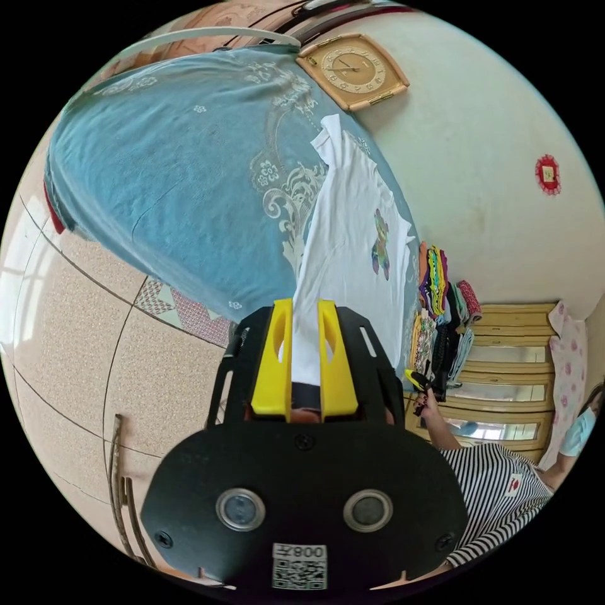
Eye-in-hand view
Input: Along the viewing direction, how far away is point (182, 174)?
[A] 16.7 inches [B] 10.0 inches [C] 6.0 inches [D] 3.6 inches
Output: C
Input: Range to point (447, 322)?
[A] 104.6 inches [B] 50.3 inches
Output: B
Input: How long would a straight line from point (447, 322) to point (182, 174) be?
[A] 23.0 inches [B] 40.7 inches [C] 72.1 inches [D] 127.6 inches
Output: C
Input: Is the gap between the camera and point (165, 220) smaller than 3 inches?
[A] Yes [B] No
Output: B
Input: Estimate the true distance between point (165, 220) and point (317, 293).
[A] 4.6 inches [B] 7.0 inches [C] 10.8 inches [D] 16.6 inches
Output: C
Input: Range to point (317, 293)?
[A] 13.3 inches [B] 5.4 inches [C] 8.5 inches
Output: A
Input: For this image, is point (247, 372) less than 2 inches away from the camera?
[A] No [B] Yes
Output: A
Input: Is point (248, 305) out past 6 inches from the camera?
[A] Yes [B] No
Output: A
